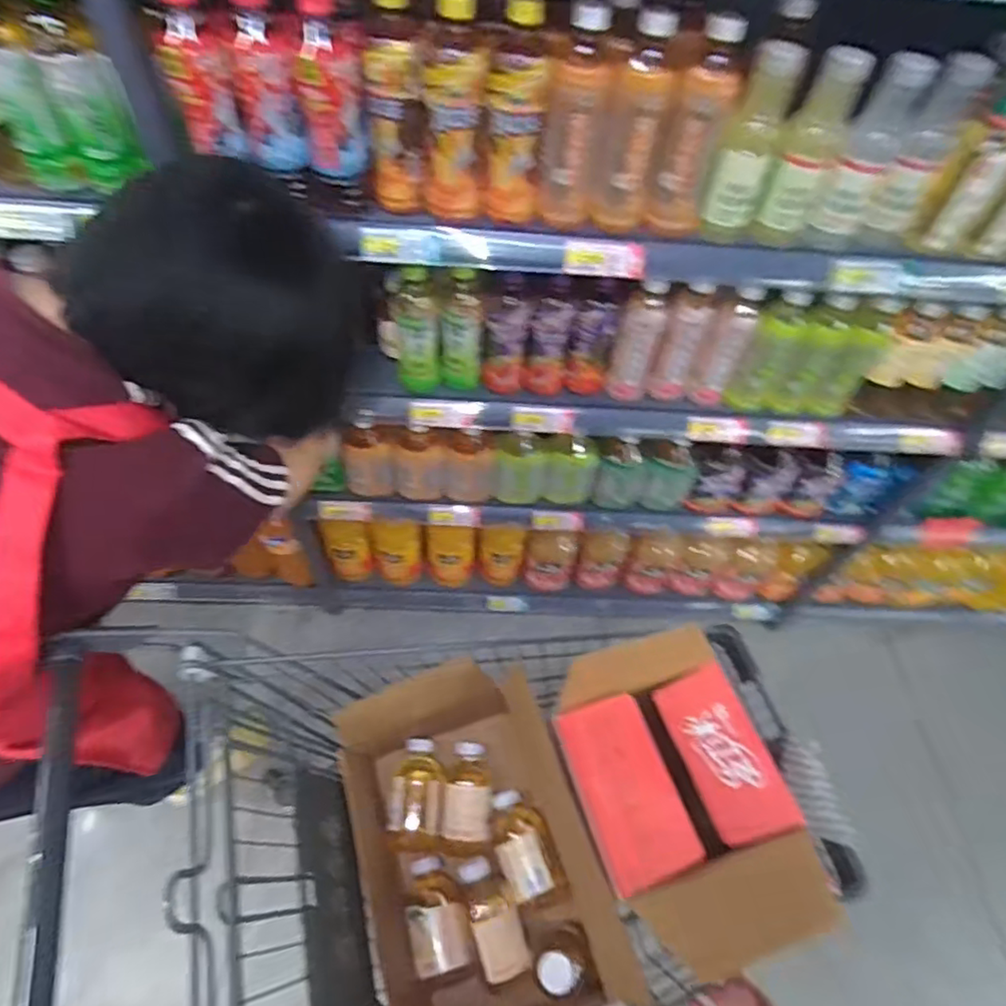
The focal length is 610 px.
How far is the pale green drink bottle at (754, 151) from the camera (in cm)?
70.4
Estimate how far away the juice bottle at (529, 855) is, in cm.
87.6
